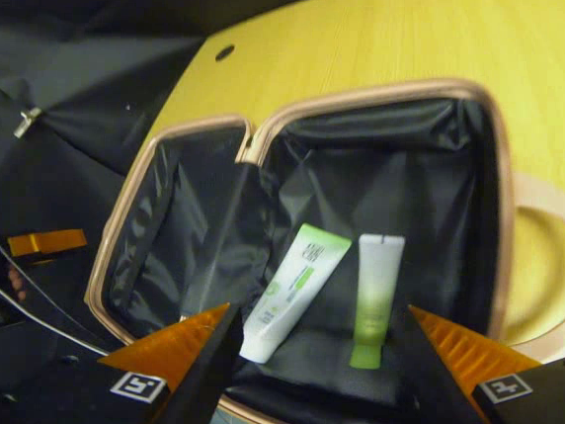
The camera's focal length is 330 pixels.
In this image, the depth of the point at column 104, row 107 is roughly 0.693 metres.
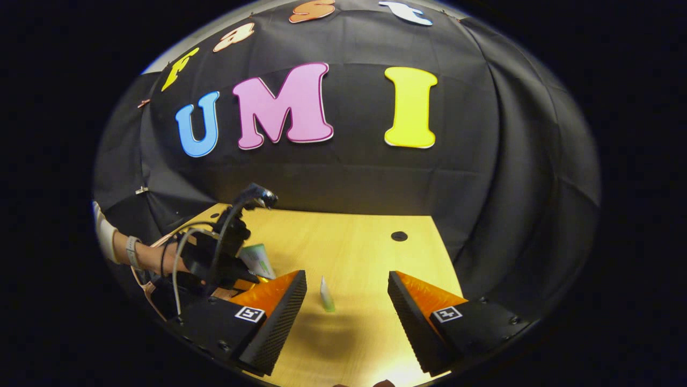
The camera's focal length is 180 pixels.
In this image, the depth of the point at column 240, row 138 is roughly 0.505 metres.
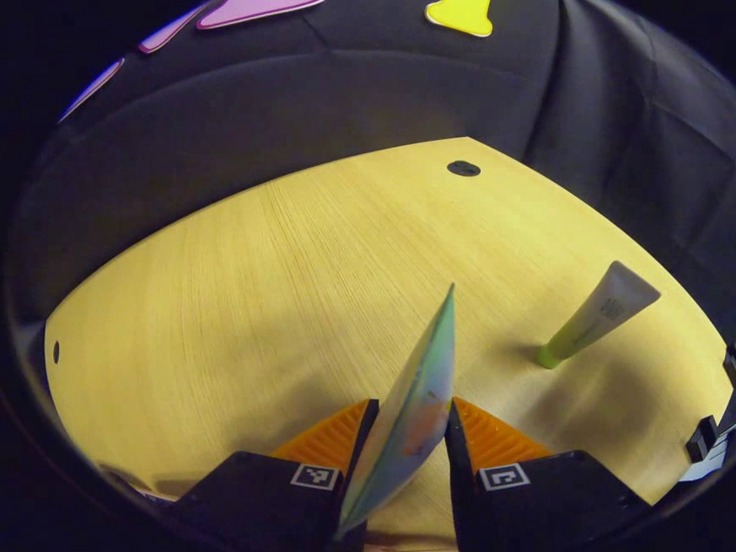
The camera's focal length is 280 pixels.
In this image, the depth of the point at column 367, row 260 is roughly 0.263 metres.
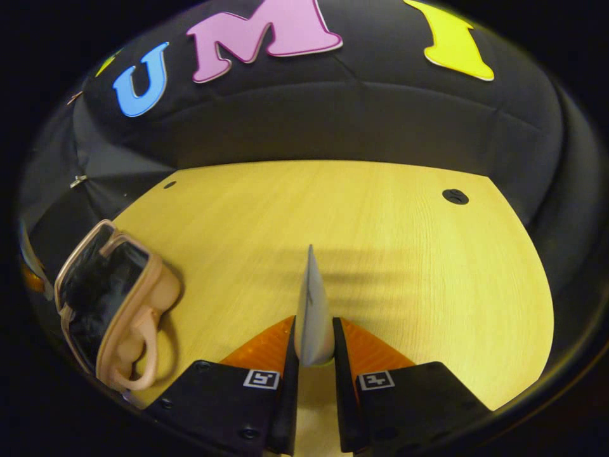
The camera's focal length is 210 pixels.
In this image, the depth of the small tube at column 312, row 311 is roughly 0.106 metres.
